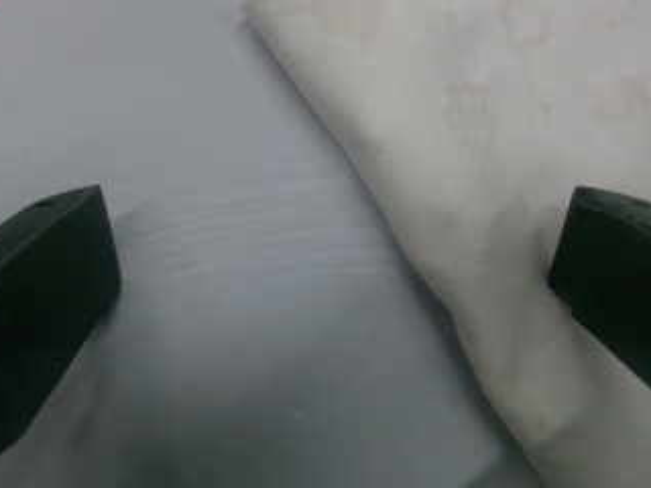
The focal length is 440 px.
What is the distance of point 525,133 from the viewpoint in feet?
0.323

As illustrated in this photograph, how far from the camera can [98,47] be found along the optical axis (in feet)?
0.334

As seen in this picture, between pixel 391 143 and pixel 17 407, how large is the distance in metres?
0.079

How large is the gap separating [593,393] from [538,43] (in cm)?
7.9

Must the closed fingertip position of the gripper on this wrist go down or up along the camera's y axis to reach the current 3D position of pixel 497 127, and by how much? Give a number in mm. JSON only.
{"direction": "up", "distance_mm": 21}

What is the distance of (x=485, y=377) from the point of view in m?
0.088

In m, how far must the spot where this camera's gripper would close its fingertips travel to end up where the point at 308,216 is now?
0.011

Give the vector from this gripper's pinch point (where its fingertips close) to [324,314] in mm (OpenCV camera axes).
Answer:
(0, 19, -14)

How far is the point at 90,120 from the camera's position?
98 millimetres

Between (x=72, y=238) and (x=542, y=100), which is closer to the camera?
(x=72, y=238)

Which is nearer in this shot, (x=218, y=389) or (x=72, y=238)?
(x=72, y=238)

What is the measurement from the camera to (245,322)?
0.300 feet

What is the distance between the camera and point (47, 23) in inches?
4.02

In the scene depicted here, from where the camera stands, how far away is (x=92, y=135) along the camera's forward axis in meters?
0.097

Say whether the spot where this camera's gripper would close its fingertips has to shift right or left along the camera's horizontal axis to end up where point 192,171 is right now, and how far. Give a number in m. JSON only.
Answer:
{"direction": "left", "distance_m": 0.029}

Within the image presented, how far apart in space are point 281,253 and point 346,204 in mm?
18

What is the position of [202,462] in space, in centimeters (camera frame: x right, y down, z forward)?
(-2.4, 4.3, 8.5)

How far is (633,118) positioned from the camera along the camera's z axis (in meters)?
0.104

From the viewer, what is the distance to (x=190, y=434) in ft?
0.282

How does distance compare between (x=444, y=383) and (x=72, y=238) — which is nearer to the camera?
(x=72, y=238)

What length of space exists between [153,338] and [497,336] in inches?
2.70

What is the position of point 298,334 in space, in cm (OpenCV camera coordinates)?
(-0.6, 1.9, 9.2)

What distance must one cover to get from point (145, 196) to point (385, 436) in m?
0.072

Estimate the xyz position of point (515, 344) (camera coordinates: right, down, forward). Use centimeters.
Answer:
(3.7, 2.0, 8.7)

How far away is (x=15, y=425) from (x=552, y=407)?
0.091m
